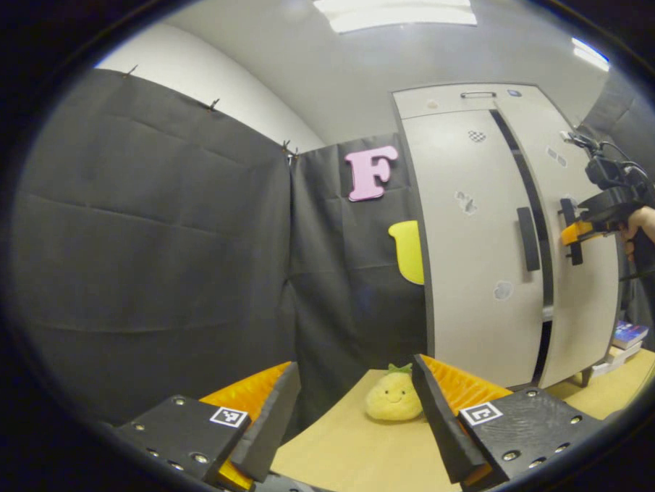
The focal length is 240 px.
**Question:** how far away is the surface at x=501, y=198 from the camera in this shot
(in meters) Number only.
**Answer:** 0.409

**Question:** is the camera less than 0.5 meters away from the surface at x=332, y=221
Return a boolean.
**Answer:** False

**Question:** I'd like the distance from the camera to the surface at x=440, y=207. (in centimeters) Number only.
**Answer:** 48.4

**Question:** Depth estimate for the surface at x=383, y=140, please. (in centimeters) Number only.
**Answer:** 128.3

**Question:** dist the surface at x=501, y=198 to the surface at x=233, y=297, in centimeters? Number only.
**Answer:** 98.6

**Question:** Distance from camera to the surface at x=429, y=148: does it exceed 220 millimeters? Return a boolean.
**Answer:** True

